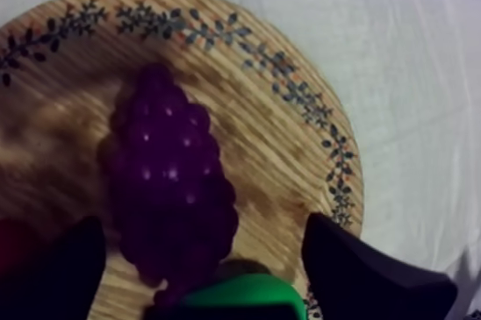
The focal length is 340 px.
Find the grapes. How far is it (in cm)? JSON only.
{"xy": [169, 179], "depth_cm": 16.0}
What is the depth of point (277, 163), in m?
0.222
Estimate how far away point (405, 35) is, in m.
0.243
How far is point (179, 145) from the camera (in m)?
0.162
